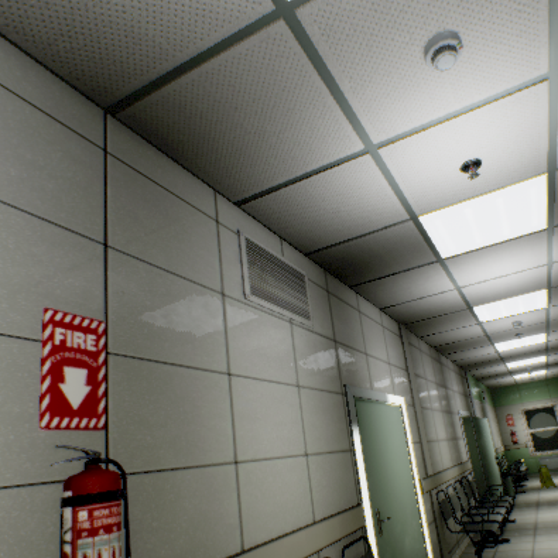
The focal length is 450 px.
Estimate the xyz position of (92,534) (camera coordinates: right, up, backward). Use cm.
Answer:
(-59, -81, -142)

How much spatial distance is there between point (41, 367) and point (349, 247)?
275 cm

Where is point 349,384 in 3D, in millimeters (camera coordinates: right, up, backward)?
(667, -994, -4075)

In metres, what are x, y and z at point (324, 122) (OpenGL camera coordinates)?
(0.26, 0.82, -2.52)

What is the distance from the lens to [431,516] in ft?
17.0

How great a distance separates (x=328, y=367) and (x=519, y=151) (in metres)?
2.14

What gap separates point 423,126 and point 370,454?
2865 millimetres

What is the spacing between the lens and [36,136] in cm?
200

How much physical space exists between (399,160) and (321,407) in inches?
74.3

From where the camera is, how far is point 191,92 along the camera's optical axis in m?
2.29

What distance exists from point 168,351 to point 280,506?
120 centimetres

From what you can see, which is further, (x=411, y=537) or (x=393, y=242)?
(x=411, y=537)

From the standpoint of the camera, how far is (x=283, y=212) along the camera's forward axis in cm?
332

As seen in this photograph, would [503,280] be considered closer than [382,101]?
No

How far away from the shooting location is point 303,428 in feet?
10.2

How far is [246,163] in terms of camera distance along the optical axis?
2791mm

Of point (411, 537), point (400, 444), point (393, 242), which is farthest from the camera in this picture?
point (400, 444)

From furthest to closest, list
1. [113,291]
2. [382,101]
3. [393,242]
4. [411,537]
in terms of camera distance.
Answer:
[411,537]
[393,242]
[382,101]
[113,291]

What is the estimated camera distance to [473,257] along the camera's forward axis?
4.37 metres

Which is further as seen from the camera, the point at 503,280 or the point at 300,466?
the point at 503,280

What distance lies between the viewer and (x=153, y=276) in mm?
2306

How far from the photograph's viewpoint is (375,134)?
104 inches

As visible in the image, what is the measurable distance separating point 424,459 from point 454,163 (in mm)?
4131
